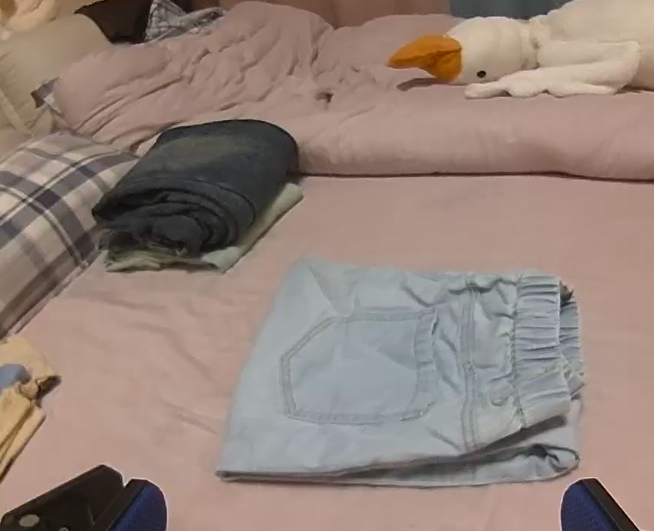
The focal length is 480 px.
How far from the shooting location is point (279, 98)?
715mm

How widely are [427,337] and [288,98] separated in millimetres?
517

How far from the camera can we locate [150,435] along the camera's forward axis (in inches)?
12.62

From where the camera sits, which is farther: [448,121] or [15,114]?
[15,114]

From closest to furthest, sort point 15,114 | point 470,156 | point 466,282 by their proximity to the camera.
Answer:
point 466,282
point 470,156
point 15,114

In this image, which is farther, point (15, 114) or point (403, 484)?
point (15, 114)

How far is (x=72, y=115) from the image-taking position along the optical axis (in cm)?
70.3

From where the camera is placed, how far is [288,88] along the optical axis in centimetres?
75.1

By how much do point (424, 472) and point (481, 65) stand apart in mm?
612

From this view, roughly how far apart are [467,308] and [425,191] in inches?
9.54

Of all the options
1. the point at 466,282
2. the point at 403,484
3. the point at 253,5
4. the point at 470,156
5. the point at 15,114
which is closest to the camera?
the point at 403,484

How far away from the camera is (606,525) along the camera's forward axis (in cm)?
7.4

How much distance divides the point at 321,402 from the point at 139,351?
0.686 ft

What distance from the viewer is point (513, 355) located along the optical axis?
0.252 metres

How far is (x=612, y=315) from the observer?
312 millimetres

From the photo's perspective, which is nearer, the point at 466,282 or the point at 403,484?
the point at 403,484

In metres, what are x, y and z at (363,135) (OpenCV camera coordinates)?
(0.041, -0.158, 0.556)

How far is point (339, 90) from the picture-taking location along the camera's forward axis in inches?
30.07

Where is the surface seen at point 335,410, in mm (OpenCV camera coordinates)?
(5, 86, 274)

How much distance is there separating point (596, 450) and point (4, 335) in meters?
0.629

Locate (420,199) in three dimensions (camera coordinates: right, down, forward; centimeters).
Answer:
(9.8, -7.2, 49.9)

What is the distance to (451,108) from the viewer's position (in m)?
0.535

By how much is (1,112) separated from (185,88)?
0.389 m
